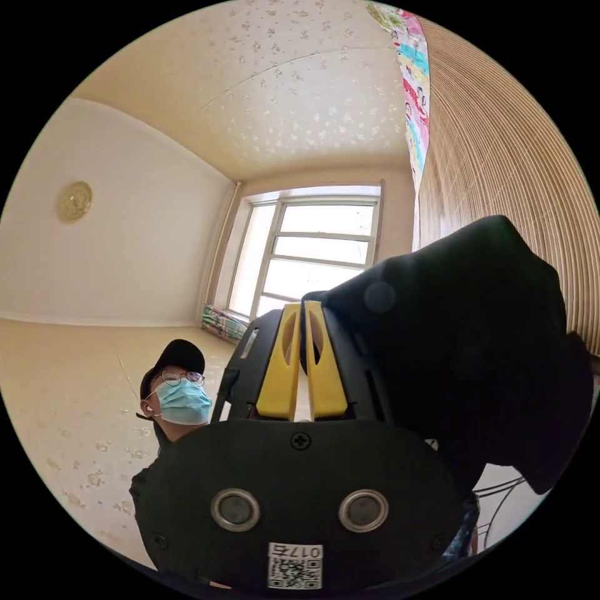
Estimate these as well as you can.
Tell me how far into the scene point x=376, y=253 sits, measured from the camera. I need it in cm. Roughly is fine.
145 cm from the camera.
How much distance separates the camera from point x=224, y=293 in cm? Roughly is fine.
Somewhere near 239 cm.
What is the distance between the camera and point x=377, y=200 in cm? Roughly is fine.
Looks like 154 cm.
